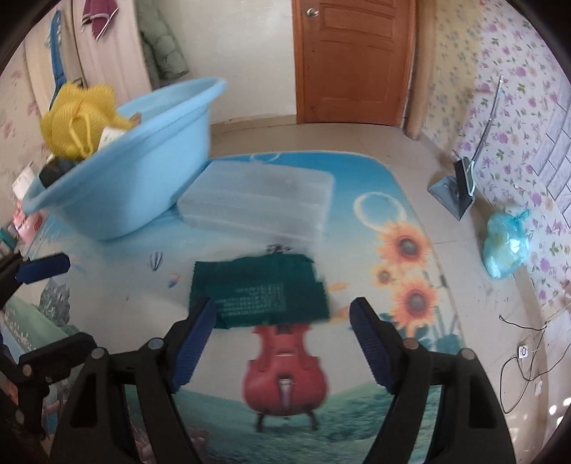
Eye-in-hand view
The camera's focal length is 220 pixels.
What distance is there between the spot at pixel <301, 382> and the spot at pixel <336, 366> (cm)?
The distance is about 2 cm.
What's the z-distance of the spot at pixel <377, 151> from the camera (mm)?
1232 mm from the camera.
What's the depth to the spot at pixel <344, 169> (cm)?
Maybe 21 cm.
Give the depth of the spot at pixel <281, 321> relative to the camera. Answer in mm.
It's about 121 mm away.
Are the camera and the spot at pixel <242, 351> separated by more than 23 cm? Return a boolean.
False
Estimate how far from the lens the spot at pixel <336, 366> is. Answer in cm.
Its depth is about 10 cm.
